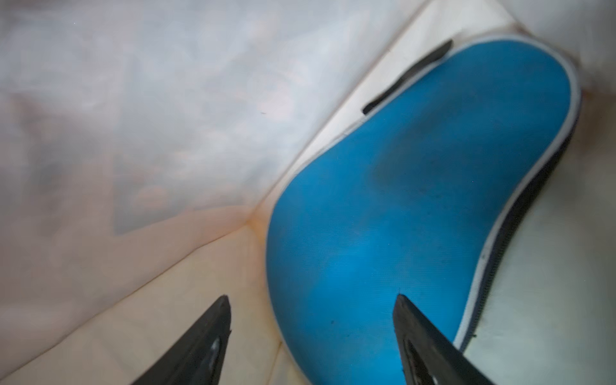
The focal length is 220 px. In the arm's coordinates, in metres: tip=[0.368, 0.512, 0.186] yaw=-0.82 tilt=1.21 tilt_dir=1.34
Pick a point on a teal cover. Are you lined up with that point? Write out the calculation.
Teal cover: at (417, 200)
Spot straight below the gripper: (457, 303)
Offset right in the image ≈ -0.005 m
Offset up in the image ≈ 0.076 m
Image right, in the arm's axes = (cos(yaw), sin(yaw)) = (cos(-0.82), sin(-0.82)) = (0.682, -0.731)
Image up, in the arm's axes = (-sin(yaw), cos(yaw)) = (0.731, 0.682)
Move = offset right * image right + offset up * image up = -0.005 * (0.682, -0.731) + 0.076 * (0.731, 0.682) = (0.052, 0.055) m
Target = tip + move = (0.368, 0.512) + (0.052, 0.055) = (0.420, 0.567) m
Distance to move = sqrt(0.052^2 + 0.055^2) = 0.076 m
Lined up (within 0.02 m)? 0.076 >= 0.02, so no
